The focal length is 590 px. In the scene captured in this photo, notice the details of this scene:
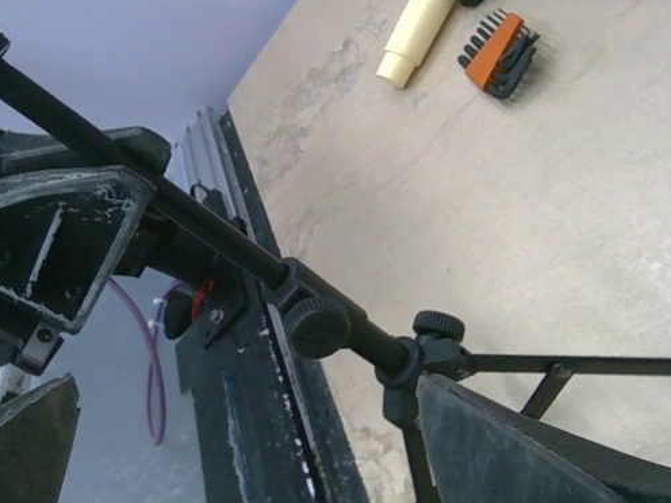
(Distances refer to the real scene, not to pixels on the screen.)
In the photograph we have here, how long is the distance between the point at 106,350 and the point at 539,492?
0.747 meters

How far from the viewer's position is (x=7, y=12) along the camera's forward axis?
0.652 m

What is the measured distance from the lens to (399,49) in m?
0.472

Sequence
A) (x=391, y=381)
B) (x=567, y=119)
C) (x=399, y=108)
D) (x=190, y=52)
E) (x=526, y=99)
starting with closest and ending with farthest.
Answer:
(x=391, y=381), (x=567, y=119), (x=526, y=99), (x=399, y=108), (x=190, y=52)

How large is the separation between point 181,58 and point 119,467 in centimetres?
51.0

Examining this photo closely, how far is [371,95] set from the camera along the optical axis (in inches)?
20.75

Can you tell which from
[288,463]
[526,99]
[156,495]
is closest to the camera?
[526,99]

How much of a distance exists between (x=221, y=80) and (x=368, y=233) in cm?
44.0

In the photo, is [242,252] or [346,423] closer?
[242,252]

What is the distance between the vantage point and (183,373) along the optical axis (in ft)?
1.874

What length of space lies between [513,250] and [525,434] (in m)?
0.269

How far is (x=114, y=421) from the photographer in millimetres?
649

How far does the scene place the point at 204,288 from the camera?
0.589m

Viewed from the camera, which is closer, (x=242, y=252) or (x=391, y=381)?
(x=242, y=252)

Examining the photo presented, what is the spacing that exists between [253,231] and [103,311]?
348 millimetres

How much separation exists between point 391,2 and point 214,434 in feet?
1.400

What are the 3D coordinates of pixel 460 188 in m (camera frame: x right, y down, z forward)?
(0.082, -0.042, 0.405)

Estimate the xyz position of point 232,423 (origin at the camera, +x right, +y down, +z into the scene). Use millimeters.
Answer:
(-86, 142, 479)

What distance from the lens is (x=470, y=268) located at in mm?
375

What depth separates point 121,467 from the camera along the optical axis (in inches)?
23.47

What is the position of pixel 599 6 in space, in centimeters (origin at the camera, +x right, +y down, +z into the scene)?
(16.0, -15.0, 37.9)

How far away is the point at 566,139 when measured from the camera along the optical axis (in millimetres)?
359

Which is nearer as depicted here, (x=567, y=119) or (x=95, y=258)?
(x=95, y=258)
